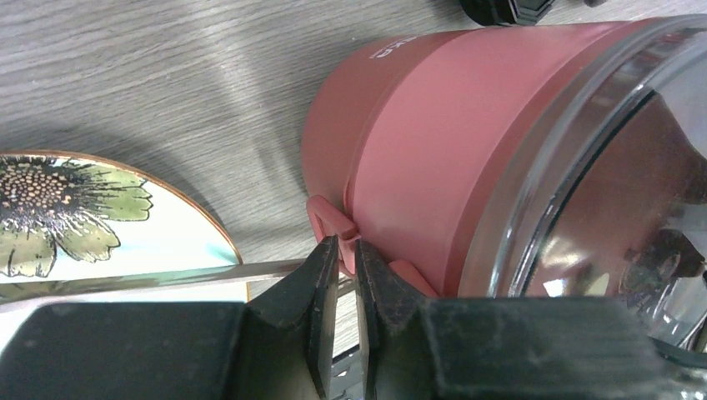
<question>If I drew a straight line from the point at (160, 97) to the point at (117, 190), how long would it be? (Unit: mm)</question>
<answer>55 millimetres</answer>
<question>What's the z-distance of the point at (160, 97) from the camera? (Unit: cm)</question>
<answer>19.6 centimetres</answer>
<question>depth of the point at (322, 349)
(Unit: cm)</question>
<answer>8.6 centimetres</answer>
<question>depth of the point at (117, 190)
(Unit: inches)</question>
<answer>7.4 inches</answer>
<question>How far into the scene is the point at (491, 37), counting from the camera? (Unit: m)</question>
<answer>0.129 metres</answer>
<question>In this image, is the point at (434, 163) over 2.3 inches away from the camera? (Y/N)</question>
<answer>Y</answer>
